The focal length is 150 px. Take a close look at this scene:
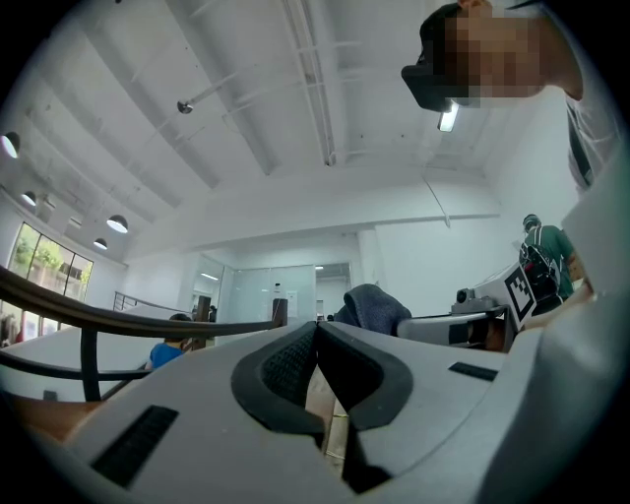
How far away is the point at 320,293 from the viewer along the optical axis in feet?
17.307

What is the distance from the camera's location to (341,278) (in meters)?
5.339

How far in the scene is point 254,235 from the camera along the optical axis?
8.829 ft

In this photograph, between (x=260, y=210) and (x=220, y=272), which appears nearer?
(x=260, y=210)

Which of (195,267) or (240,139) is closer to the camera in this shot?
(240,139)

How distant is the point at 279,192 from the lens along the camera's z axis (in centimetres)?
303.1

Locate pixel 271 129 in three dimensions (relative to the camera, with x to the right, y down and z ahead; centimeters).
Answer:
(-93.9, -250.2, 241.9)

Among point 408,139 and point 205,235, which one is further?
point 205,235

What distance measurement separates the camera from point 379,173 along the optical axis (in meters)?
2.781

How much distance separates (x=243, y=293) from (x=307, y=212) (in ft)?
13.264

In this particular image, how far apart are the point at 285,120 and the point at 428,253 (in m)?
3.549

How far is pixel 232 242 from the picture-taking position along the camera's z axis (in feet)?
9.408

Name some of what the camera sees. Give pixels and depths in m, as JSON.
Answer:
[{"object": "white ceiling", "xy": [296, 119], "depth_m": 2.271}]

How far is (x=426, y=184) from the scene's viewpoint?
246.7 cm

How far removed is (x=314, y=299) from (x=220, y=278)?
3.414 m

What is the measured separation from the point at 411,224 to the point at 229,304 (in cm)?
596.9

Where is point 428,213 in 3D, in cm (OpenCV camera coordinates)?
(196.6, -70.7, 222.9)

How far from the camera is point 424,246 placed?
2150 mm
